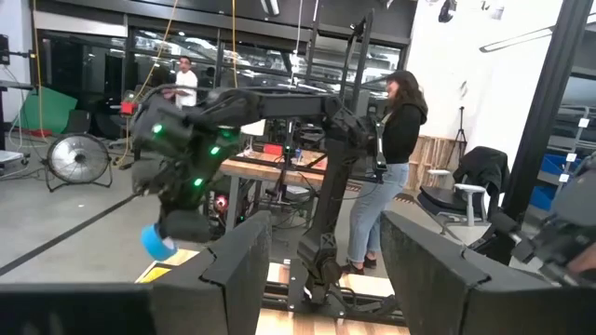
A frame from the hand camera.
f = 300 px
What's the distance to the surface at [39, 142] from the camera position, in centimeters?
413.2 cm
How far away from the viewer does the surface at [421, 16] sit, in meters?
4.325 m
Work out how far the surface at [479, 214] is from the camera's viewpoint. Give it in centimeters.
271.9 cm
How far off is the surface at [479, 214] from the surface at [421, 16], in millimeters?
3085 mm
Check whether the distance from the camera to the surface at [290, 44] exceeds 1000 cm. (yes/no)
No
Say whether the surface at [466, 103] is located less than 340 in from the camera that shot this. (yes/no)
Yes
